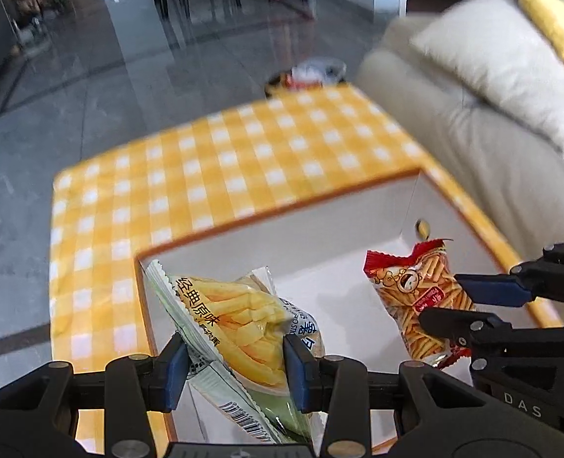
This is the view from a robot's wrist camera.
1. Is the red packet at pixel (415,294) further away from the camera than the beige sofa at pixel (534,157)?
No.
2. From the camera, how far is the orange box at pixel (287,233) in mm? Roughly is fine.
354 millimetres.
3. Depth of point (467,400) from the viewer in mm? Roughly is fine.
76 millimetres.
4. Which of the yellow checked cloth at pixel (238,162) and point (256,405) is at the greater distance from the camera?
The yellow checked cloth at pixel (238,162).
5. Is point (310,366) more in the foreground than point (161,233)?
Yes.
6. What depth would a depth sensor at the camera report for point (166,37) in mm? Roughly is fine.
2067 millimetres.
